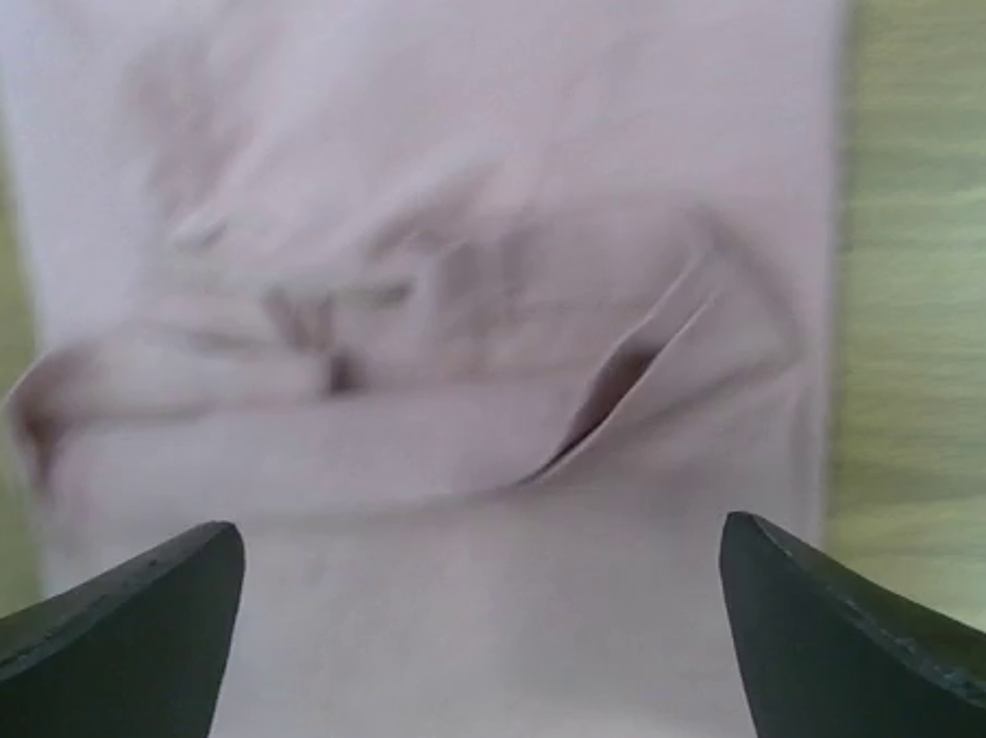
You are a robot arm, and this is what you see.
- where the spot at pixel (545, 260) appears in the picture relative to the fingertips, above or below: above
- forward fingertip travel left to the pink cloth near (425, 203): 118 mm
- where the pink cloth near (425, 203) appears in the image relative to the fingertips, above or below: above
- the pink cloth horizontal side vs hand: left
